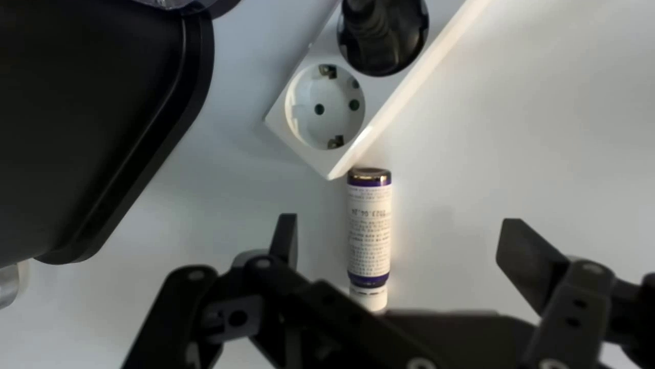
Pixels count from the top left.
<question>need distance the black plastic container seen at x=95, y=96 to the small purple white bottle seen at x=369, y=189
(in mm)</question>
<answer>Around 157 mm.</answer>
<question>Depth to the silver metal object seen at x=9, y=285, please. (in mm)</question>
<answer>It's about 316 mm away.</answer>
